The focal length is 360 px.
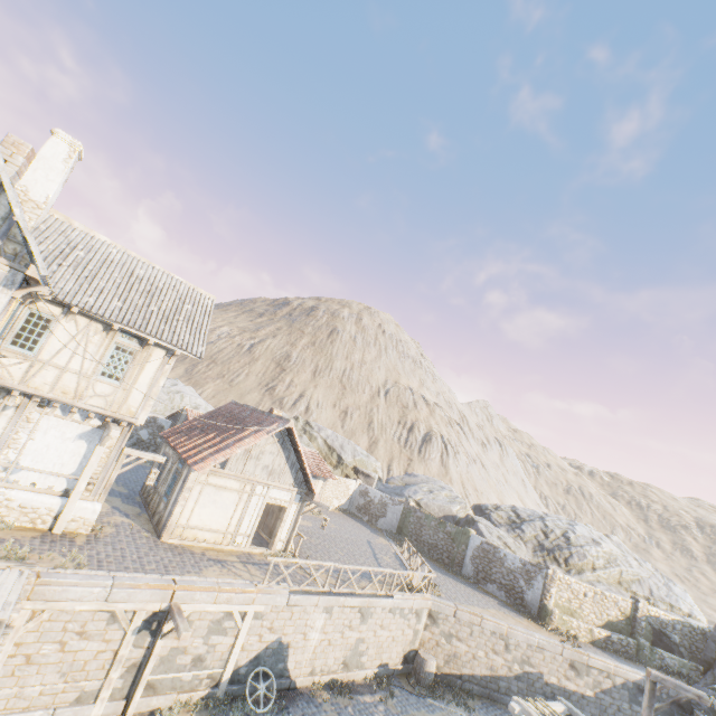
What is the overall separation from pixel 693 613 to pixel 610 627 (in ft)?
34.5

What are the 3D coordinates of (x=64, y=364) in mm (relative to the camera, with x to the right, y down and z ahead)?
(-9600, 201, 11703)

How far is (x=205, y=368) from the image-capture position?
6681cm

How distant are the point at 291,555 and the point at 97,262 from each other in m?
14.9

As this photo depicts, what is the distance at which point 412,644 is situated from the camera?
58.5 ft

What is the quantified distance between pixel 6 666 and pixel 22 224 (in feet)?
34.9

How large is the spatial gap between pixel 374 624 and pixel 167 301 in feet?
55.0

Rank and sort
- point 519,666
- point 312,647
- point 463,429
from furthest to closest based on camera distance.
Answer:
point 463,429 → point 519,666 → point 312,647

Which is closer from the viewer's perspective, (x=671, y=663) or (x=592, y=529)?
(x=671, y=663)

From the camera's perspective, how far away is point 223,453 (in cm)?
1483

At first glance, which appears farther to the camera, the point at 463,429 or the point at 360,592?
the point at 463,429

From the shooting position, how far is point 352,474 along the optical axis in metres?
37.7

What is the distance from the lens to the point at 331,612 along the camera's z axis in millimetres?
14750

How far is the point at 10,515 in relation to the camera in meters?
11.3

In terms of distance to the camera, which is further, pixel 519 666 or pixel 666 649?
pixel 666 649

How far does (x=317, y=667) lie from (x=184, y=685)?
537 cm

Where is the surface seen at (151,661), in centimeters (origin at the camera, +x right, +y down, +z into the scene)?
(-602, 886, 1045)

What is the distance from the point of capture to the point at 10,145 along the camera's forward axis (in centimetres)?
898

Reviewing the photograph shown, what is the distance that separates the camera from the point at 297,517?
17609 mm

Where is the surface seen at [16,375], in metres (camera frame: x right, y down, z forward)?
(-10.50, 0.53, 11.00)

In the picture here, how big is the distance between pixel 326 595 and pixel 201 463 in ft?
24.1

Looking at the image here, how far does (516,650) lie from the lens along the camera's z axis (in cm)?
1852

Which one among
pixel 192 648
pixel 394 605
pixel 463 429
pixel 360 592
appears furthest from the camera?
pixel 463 429
